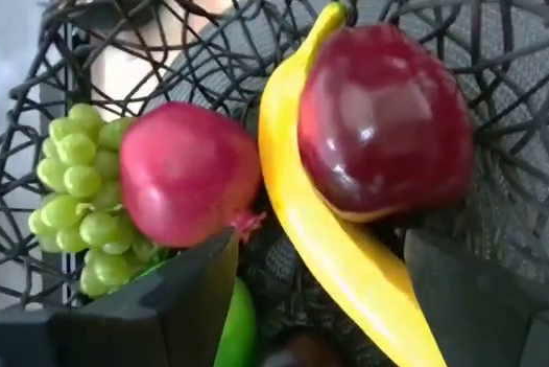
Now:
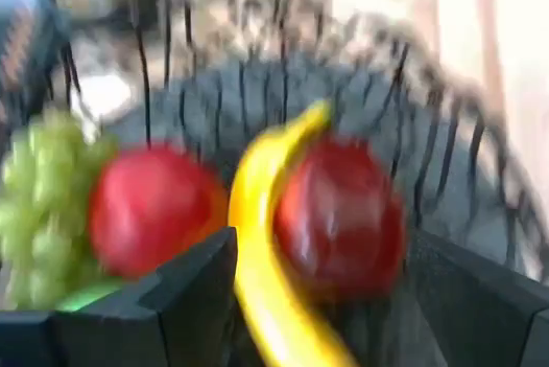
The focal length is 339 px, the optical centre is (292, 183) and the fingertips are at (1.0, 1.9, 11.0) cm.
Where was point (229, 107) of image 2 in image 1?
[237, 50]
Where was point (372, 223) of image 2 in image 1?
[418, 115]
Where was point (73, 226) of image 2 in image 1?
[113, 207]
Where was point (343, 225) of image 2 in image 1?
[381, 129]
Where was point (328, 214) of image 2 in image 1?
[358, 125]
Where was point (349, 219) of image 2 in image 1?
[387, 120]
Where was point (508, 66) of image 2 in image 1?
out of view
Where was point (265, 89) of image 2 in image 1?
[270, 17]
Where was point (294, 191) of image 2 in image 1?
[311, 107]
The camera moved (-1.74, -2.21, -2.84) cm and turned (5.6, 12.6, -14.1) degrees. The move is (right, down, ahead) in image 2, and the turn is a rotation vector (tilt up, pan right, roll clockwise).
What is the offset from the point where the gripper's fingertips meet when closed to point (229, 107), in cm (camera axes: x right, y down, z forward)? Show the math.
Same point in image 1: (237, 50)
Lens distortion: small
With the camera's turn undone = (237, 50) rotated by (-5.6, -12.6, 14.1) degrees = (192, 63)
Disparity in y = 63 − 107 = -44 px
Pixels from centre = 63 − 183 = -120 px
Depth = (focal length × move down − pixels from centre × move ahead) / disparity = (339 × (-2.21) − (-120) × (-2.84)) / (-44) = (-749.19 − 340.8) / (-44) = -1089.99 / (-44) = 24.8 cm
Right of the camera = (x − centre x) × depth / focal length = (229 − 292) × 24.8 / 339 = -4.6 cm
Down from the camera = (y − centre y) × depth / focal length = (107 − 183) × 24.8 / 339 = -5.6 cm
From the fingertips = (right, down, depth) − fingertips = (-4.6, -5.6, 24.8) − (1.0, 1.9, 11.0) = (-5.6, -7.5, 13.8) cm
Between the fingers? no
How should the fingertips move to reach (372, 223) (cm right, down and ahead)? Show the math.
Same point in image 1: (418, 115)
Lens distortion: small
With the camera's turn undone = (418, 115) rotated by (-5.6, -12.6, 14.1) degrees = (346, 173)
Disparity in y = 173 − 223 = -50 px
Pixels from centre = 173 − 183 = -10 px
Depth = (focal length × move down − pixels from centre × move ahead) / disparity = (339 × (-2.21) − (-10) × (-2.84)) / (-50) = (-749.19 − 28.4) / (-50) = -777.59 / (-50) = 15.6 cm
Right of the camera = (x − centre x) × depth / focal length = (372 − 292) × 15.6 / 339 = 3.7 cm
Down from the camera = (y − centre y) × depth / focal length = (223 − 183) × 15.6 / 339 = 1.8 cm
From the fingertips = (right, down, depth) − fingertips = (3.7, 1.8, 15.6) − (1.0, 1.9, 11.0) = (2.7, -0.1, 4.6) cm
Between the fingers? no
